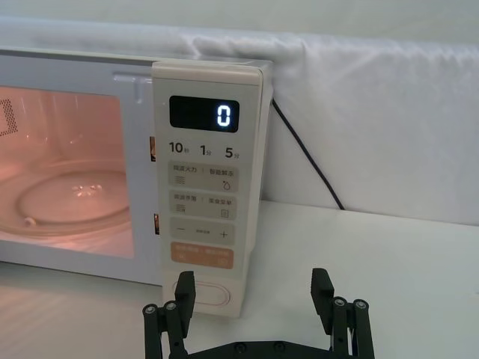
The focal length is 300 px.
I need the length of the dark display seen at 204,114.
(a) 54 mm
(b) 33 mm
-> a
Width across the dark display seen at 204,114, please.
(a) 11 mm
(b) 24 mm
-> b
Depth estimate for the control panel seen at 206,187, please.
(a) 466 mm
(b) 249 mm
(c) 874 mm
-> b
